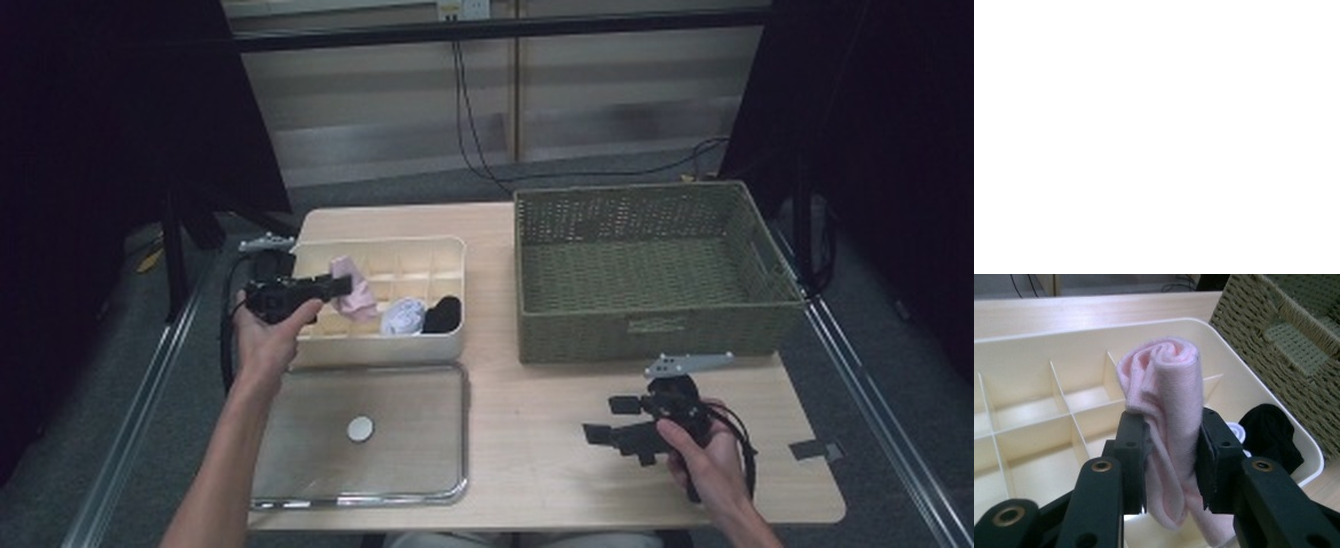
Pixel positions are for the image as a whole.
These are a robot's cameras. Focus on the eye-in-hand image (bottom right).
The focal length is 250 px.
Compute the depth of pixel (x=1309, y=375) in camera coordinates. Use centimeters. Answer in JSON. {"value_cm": 29.0}
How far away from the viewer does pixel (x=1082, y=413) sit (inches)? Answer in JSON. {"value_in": 8.1}
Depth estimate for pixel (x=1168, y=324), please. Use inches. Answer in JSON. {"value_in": 10.5}
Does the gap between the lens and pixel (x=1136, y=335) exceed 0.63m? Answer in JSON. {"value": false}
